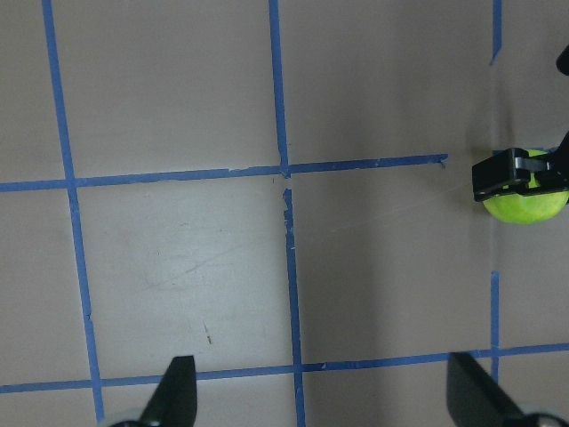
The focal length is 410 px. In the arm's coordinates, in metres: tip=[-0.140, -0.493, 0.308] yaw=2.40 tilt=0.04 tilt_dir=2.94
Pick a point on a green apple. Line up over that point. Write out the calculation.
Green apple: pixel (525, 203)
Going straight down, the gripper lands at: (289, 240)
Offset right in the picture ~ 0.235 m
Offset up in the picture ~ 0.041 m
Picture right, in the arm's axes = (cos(yaw), sin(yaw)) = (cos(2.40), sin(2.40)) = (-0.737, 0.675)
Picture up, in the arm's axes = (-sin(yaw), cos(yaw)) = (-0.675, -0.737)
Move = offset right * picture right + offset up * picture up = 0.235 * (-0.737, 0.675) + 0.041 * (-0.675, -0.737) = (-0.201, 0.128) m
Target = tip + move = (-0.140, -0.493) + (-0.201, 0.128) = (-0.341, -0.365) m
Length of the move = sqrt((-0.201)**2 + 0.128**2) = 0.238 m
Lined up to begin with (within 0.02 m)? 0.238 >= 0.02, so no
